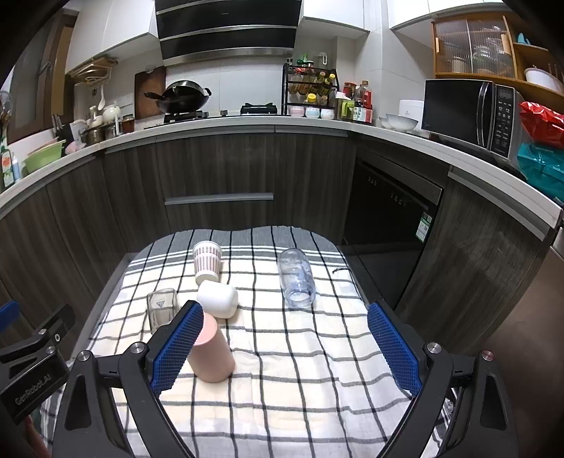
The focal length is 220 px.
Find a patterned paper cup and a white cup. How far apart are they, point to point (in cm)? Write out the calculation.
Patterned paper cup: pixel (207, 260), depth ≈ 45.4 cm
White cup: pixel (218, 299), depth ≈ 36.3 cm
Gap across the image ≈ 8.0 cm
Depth gap = 45.4 − 36.3 = 9.1 cm
Total distance = √(gap across the image² + depth gap²) = √(8.0² + 9.1²) = 12.1 cm
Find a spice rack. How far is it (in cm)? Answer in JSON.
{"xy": [310, 88], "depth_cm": 113.9}
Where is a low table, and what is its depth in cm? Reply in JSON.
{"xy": [138, 288], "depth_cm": 43.2}
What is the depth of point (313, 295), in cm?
41.5
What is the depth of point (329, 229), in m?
1.235
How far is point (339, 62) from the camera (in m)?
1.052
